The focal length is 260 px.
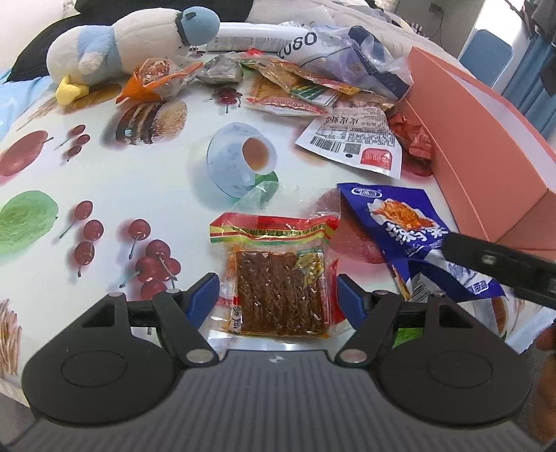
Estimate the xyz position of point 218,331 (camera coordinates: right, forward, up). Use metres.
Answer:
(-0.034, 0.138, -0.065)

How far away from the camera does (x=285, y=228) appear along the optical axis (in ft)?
0.530

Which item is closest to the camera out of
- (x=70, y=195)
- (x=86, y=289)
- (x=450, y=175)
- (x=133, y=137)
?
(x=86, y=289)

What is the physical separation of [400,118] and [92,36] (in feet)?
1.490

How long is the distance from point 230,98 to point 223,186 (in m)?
0.156

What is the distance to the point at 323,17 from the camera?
1.452 feet

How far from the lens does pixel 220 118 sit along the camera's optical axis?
282 millimetres

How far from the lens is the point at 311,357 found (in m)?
0.061

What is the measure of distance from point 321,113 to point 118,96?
0.916ft

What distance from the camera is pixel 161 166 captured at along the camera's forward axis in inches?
8.79

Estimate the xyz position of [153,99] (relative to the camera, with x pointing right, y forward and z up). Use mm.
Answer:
(-160, 284, 153)

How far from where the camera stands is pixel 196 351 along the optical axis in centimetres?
6.1

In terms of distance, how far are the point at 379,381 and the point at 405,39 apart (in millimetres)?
916

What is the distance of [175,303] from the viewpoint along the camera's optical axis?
0.086 meters

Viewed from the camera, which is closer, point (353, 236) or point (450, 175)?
point (353, 236)

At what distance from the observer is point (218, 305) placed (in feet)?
0.467

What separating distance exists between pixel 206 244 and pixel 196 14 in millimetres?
317

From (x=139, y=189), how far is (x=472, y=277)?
0.912 ft

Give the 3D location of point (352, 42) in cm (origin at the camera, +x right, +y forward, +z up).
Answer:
(11.9, 33.3, 28.1)

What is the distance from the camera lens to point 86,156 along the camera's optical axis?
21.3 centimetres

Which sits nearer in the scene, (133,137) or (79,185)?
(79,185)

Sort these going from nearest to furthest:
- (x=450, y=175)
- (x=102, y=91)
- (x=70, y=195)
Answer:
1. (x=70, y=195)
2. (x=450, y=175)
3. (x=102, y=91)

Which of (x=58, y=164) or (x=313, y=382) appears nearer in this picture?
(x=313, y=382)
